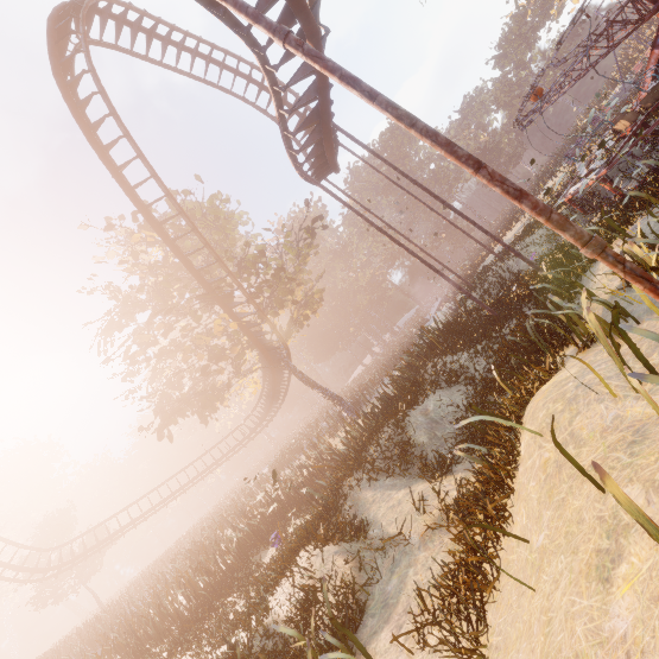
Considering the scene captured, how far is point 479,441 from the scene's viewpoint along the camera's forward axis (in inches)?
316

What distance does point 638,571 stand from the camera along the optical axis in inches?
89.7

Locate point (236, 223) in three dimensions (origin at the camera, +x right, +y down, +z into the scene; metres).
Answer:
(-6.17, -7.18, 25.72)

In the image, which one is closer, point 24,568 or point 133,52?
point 133,52

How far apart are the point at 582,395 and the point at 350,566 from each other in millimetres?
5276

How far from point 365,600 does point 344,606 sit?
1.70 feet

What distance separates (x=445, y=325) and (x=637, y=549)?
506 inches

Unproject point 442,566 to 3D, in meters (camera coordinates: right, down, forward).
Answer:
(1.80, 3.74, 6.07)

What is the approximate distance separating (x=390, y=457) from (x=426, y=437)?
113 centimetres

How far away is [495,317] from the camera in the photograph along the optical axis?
1248cm

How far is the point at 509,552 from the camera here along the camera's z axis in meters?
4.70

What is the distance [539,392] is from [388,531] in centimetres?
428

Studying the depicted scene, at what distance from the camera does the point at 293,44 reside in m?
4.09

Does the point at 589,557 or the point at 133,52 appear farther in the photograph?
the point at 133,52

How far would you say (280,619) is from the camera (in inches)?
292

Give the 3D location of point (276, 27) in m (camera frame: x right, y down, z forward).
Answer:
(-0.58, -3.35, 4.12)

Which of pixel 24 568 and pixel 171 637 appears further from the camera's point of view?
pixel 24 568

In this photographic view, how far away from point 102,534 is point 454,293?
144ft

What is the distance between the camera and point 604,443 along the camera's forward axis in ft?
11.9

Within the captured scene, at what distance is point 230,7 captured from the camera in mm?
4278

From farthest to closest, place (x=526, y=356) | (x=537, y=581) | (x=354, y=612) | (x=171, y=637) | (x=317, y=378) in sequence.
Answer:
(x=317, y=378)
(x=171, y=637)
(x=526, y=356)
(x=354, y=612)
(x=537, y=581)

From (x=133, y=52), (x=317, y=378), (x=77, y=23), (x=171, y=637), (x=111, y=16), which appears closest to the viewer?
(x=171, y=637)

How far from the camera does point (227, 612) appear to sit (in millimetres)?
11339
